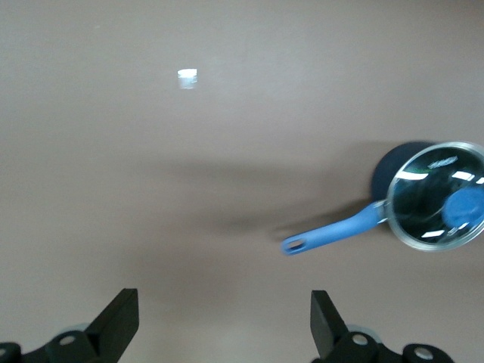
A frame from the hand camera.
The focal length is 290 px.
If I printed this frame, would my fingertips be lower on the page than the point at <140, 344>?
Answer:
no
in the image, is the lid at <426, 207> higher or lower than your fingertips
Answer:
higher
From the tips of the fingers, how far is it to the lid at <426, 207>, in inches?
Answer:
about 15.9 in
